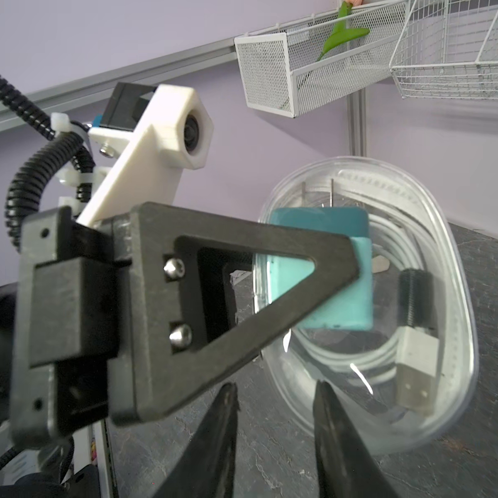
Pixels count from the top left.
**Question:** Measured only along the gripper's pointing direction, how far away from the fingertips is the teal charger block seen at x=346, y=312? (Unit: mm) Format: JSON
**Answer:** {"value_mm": 24}

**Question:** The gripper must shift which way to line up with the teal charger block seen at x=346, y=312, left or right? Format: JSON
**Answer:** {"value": "right"}

